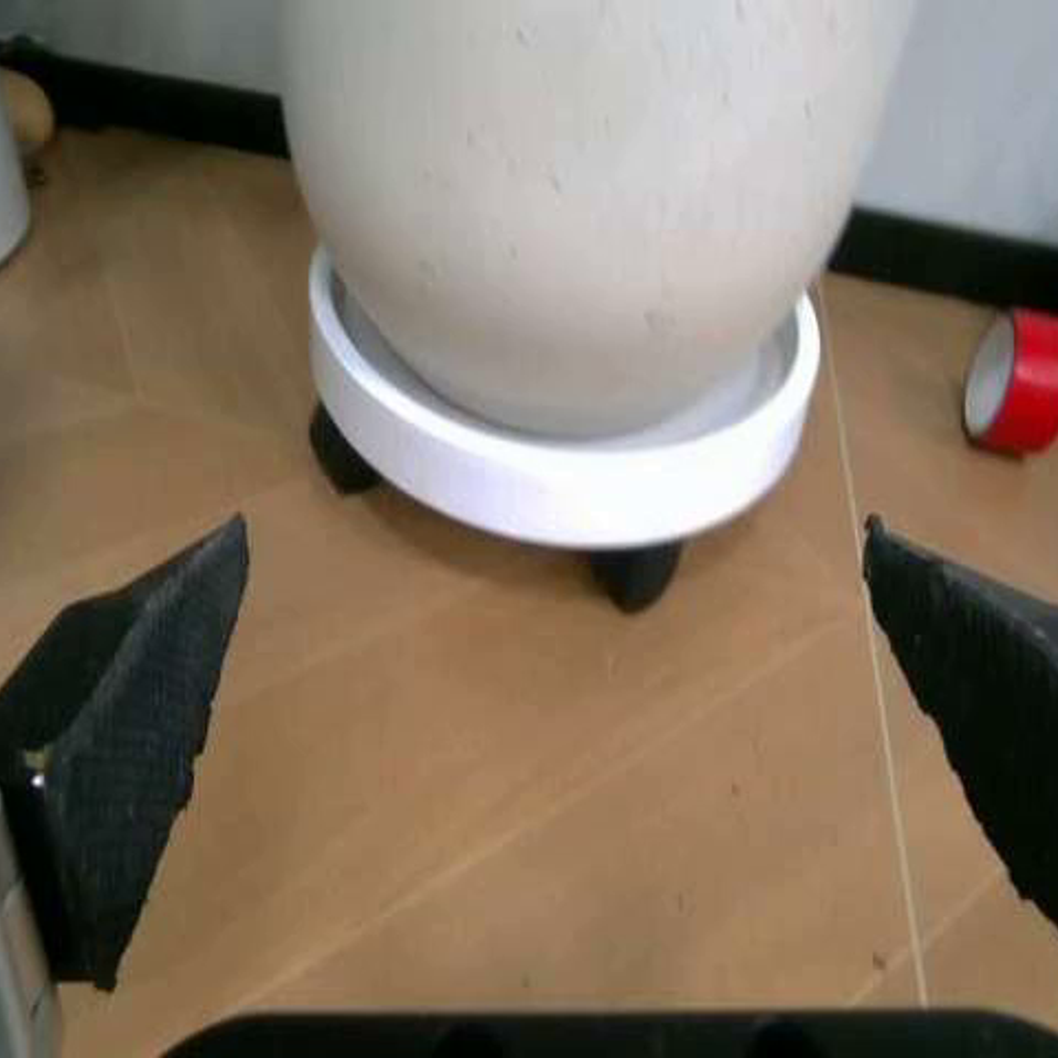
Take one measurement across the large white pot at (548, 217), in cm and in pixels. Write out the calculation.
Actual size ≈ 30.9 cm
Opposite edges: (314, 217), (843, 217)
Apparent size = 843 - 314 = 529 px
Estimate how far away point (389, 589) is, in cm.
51.2
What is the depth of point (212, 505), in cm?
55.5
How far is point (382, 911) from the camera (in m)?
0.377
